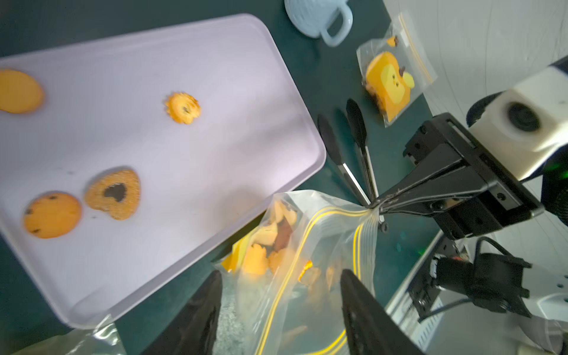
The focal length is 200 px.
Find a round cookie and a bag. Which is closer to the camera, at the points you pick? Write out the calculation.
Round cookie: at (52, 215), depth ~ 19.9 cm
Bag: at (397, 70), depth ~ 43.9 cm
Comparison: 19.9 < 43.9
Closer: round cookie
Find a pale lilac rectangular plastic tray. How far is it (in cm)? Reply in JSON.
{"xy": [211, 168], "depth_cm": 27.6}
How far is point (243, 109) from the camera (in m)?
0.31
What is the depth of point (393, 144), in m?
0.46
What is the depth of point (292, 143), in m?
0.34
